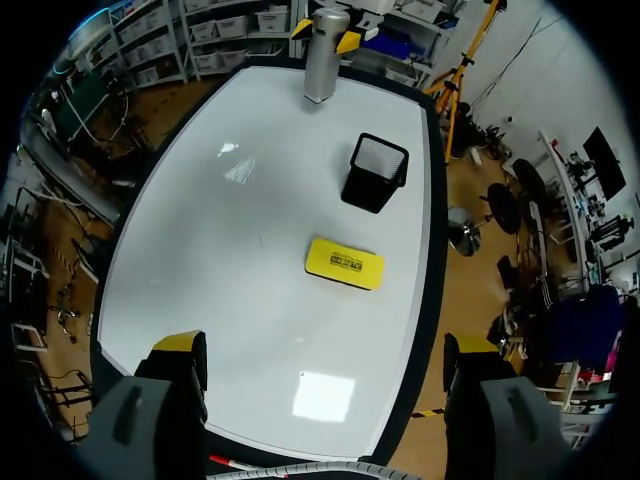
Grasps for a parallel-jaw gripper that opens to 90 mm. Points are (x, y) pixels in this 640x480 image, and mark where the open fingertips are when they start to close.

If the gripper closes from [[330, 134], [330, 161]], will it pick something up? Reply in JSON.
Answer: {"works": false, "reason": "misses"}

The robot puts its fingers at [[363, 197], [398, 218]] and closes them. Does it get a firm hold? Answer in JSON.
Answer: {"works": false, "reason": "misses"}

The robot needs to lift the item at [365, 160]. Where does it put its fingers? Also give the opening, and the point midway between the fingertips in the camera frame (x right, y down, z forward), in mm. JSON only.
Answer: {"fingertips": [[341, 174], [400, 196]], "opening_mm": 90, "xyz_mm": [66, -85, 285]}

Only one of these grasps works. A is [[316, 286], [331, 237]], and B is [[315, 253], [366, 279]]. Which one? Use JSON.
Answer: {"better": "A", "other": "too_narrow"}

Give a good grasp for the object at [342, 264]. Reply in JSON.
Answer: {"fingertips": [[337, 290], [349, 245]]}

